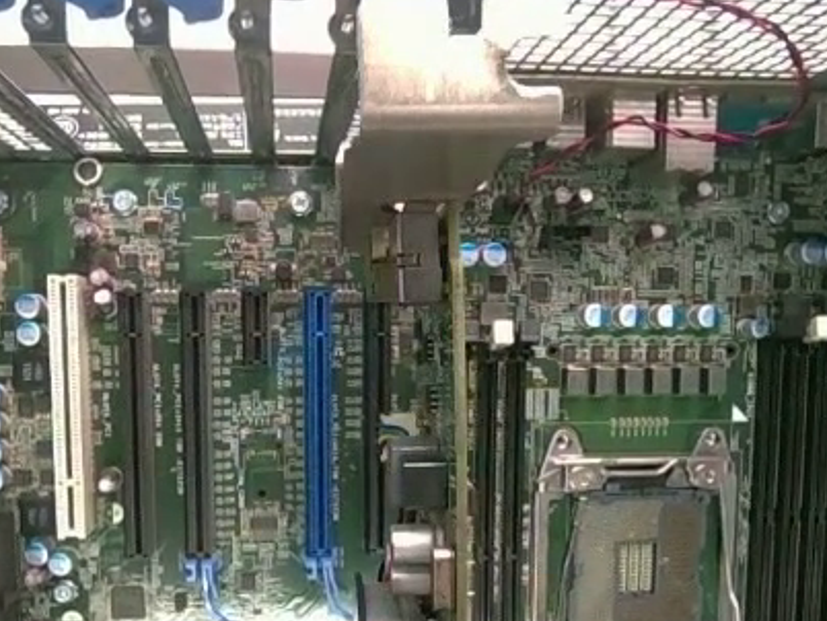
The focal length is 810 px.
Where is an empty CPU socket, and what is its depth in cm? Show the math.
Location: (628, 564)
Endpoints: (533, 567), (731, 567)
Apparent span = 731 − 533 = 198 px
Real span ≈ 7.5 cm
Depth = focal length × real span / apparent span = 810 × 7.5 / 198 = 30.7 cm
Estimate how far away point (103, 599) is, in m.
0.279
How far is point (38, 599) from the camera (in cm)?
27.6
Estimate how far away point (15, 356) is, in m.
0.267
